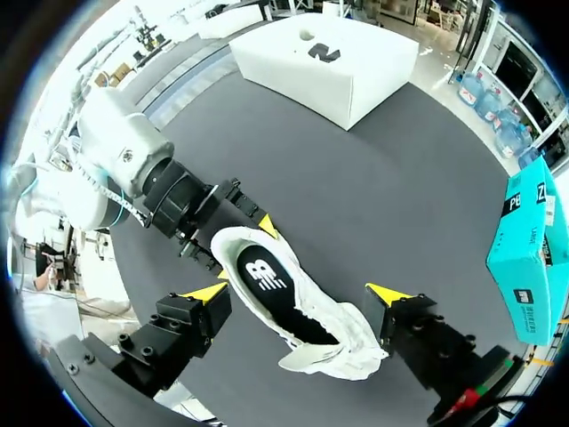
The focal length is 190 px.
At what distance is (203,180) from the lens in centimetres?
35.3

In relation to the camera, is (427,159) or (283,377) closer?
(283,377)

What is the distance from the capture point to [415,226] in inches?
10.70

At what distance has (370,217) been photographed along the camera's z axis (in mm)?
287

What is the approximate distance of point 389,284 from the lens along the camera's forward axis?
25.7 centimetres

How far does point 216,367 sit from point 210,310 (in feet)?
1.067

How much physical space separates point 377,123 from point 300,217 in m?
0.256

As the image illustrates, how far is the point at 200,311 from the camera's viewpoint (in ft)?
0.234

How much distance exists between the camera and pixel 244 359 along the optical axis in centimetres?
25.6

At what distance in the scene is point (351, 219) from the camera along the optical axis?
291 millimetres

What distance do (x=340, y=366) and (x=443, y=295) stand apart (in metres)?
0.212

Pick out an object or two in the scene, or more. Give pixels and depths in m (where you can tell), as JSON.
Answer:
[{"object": "shoe", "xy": [307, 334]}, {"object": "dark insole", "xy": [262, 271], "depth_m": 0.250}]

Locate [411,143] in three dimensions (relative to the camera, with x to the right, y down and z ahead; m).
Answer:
(0.230, -0.153, 0.307)

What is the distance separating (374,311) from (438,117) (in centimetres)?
48.6

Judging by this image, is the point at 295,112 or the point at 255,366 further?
the point at 295,112

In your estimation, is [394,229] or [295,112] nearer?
[394,229]

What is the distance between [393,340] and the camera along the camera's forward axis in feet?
0.224

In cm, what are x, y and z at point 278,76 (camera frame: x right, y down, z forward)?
(-4.2, -31.1, 32.2)
